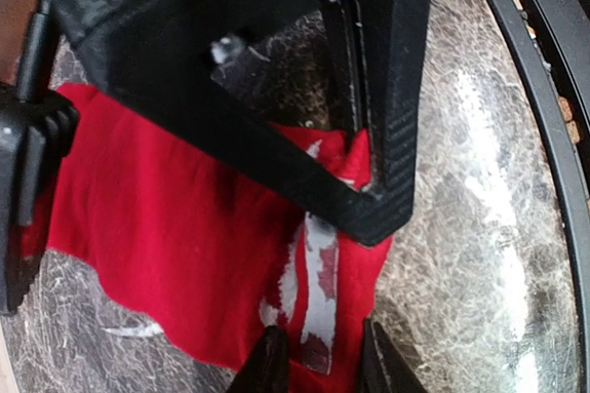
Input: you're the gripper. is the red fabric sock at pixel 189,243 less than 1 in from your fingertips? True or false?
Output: false
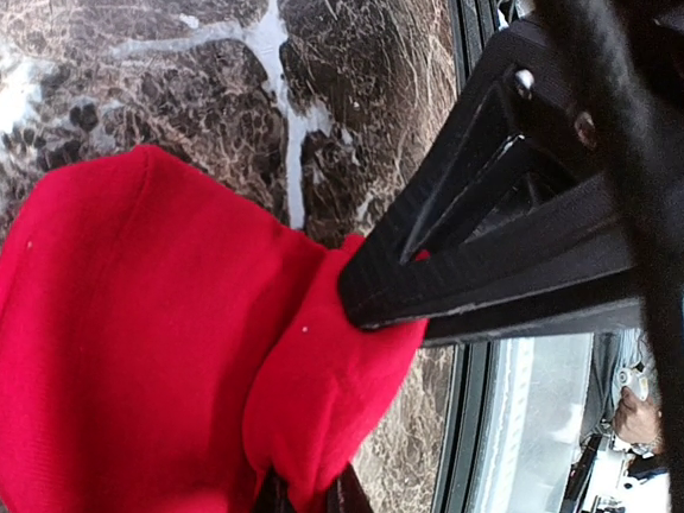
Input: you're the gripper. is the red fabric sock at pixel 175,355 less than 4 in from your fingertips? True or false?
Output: true
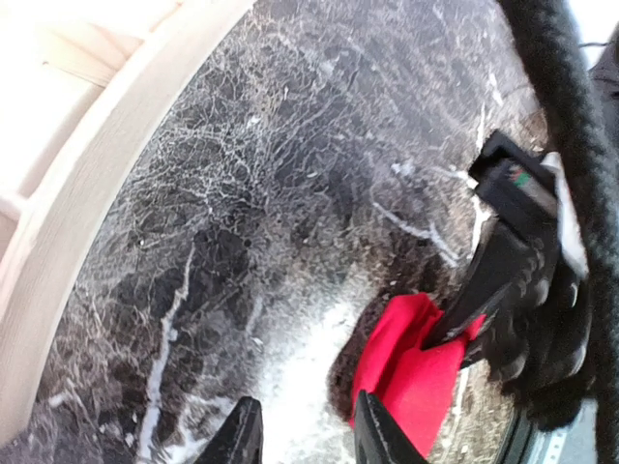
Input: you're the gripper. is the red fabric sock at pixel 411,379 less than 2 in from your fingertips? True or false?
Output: false
